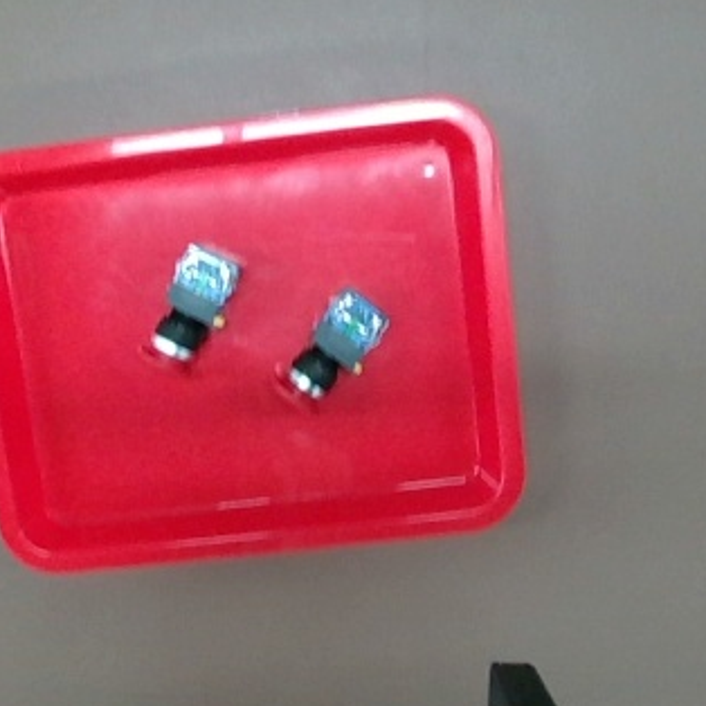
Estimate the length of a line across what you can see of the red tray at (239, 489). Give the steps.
True size ≈ 26.2 cm
Edges: (215, 126), (258, 554)
Size in pixels = √((258 - 215)² + (554 - 126)²) = 430 px
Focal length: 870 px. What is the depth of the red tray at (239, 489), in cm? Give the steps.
Depth = focal length · true size / size in pixels = 870 · 26.2 / 430 = 53.0 cm
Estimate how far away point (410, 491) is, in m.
0.559
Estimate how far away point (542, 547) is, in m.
0.567
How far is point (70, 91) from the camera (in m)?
0.535
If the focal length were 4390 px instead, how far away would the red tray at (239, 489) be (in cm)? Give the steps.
Depth = focal length · true size / size in pixels = 4390 · 26.2 / 430 = 267.5 cm
